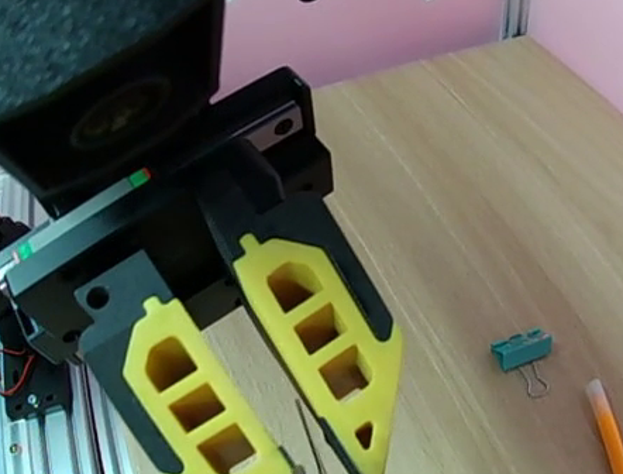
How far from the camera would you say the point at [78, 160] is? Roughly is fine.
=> 8 cm
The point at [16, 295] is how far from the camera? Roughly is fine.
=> 13 cm
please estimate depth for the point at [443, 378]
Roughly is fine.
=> 49 cm
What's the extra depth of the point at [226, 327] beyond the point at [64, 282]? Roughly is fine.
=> 41 cm
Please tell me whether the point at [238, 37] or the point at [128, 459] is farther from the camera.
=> the point at [238, 37]
